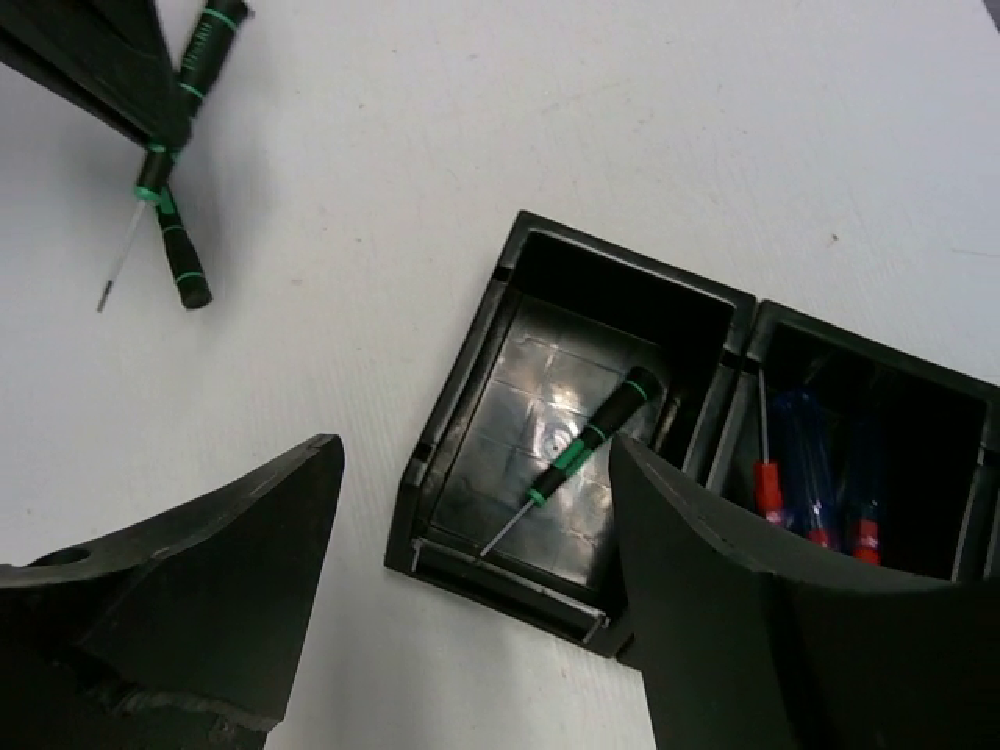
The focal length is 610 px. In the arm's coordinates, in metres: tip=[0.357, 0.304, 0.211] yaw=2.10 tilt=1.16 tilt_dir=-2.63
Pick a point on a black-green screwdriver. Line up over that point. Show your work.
Black-green screwdriver: at (207, 53)
Going straight down, the gripper lands at: (478, 510)
Gap right in the image ≈ -0.116 m
Gap up in the image ≈ 0.178 m
Image right, in the arm's axes = (cos(yaw), sin(yaw)) = (cos(2.10), sin(2.10)) = (-0.505, 0.863)
Image up, in the arm's axes = (-sin(yaw), cos(yaw)) = (-0.863, -0.505)
Move = gap right × image right + gap up × image up = -0.116 × (-0.505, 0.863) + 0.178 × (-0.863, -0.505) = (-0.095, -0.190) m
Goal = tip + move = (0.357, 0.304) + (-0.095, -0.190) = (0.262, 0.114) m
Distance to move = √((-0.095)² + (-0.190)²) = 0.212 m
Already lined up (within 0.02 m)? 0.212 ≥ 0.02, so no
